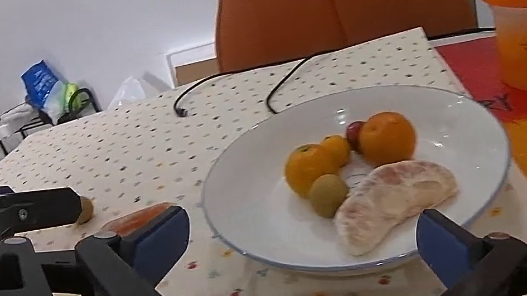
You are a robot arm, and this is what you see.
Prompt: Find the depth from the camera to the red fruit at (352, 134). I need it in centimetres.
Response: The red fruit at (352, 134) sits about 32.4 cm away.

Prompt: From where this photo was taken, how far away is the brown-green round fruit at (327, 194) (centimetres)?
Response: Around 26.0 cm.

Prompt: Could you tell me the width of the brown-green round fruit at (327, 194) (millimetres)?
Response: It measures about 22 mm.

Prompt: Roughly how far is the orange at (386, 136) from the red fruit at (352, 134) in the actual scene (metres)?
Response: Around 0.040 m.

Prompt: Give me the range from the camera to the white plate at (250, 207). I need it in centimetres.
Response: Somewhere near 28.7 cm.

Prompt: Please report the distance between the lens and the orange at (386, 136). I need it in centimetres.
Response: Approximately 29.0 cm.

